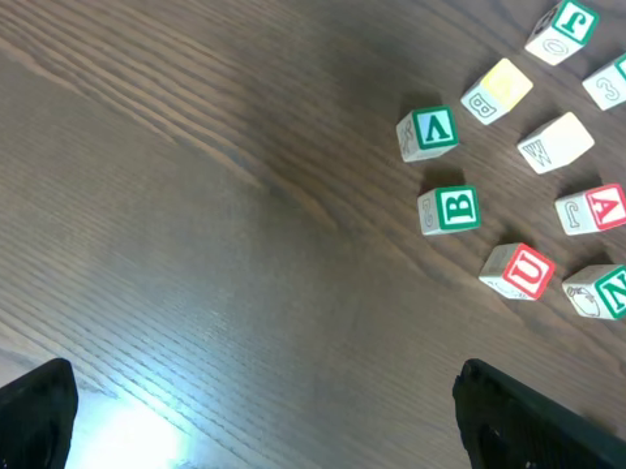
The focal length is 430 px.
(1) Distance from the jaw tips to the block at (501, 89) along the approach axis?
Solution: approximately 9.9 inches
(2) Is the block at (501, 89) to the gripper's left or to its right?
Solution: right
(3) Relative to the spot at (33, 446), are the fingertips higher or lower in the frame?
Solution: higher
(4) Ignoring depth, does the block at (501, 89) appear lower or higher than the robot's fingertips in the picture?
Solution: higher
